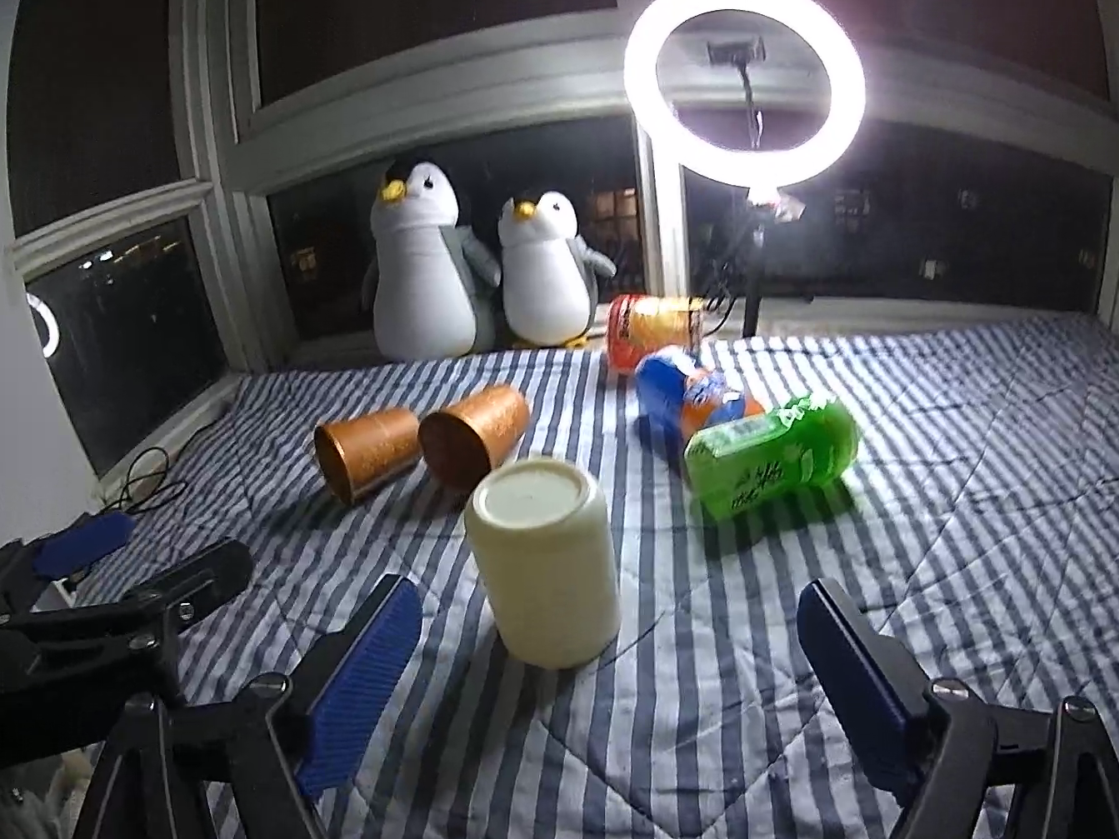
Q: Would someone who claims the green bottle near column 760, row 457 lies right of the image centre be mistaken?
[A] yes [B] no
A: [B] no
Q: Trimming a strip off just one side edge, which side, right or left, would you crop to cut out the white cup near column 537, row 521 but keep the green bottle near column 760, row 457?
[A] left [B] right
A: [A] left
